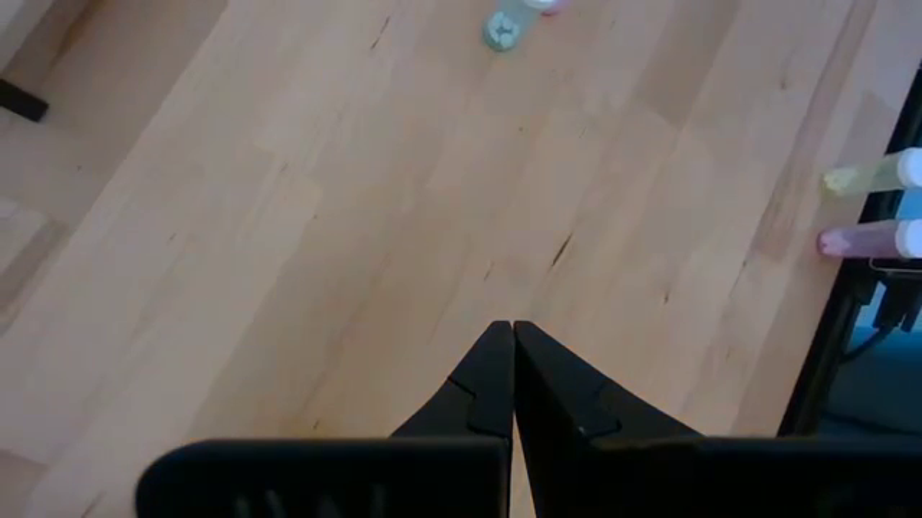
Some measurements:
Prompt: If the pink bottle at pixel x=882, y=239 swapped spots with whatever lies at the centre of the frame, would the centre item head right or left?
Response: right

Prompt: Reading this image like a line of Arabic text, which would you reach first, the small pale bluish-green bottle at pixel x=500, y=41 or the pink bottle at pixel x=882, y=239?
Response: the pink bottle

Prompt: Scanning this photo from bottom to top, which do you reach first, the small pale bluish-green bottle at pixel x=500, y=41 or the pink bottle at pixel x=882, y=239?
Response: the pink bottle

